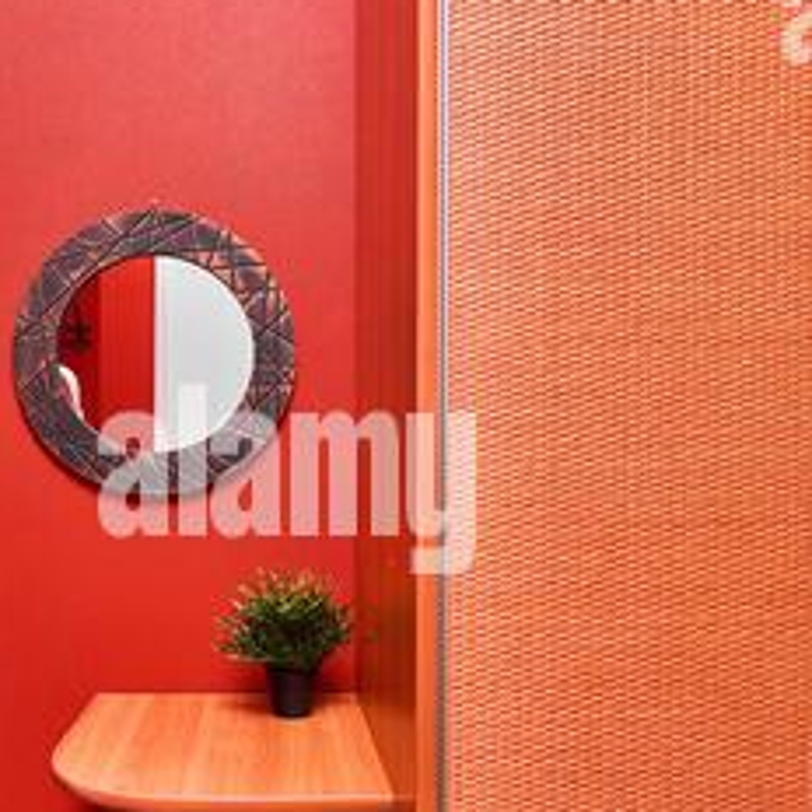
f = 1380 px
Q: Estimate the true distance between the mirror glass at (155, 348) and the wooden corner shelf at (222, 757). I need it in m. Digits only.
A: 0.59
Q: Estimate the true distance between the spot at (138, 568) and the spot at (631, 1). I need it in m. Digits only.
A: 0.99
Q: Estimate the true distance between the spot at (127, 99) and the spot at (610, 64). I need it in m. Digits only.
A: 0.81
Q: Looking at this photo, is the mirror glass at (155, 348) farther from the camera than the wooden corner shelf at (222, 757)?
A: Yep.
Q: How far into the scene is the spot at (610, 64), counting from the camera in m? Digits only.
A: 1.28
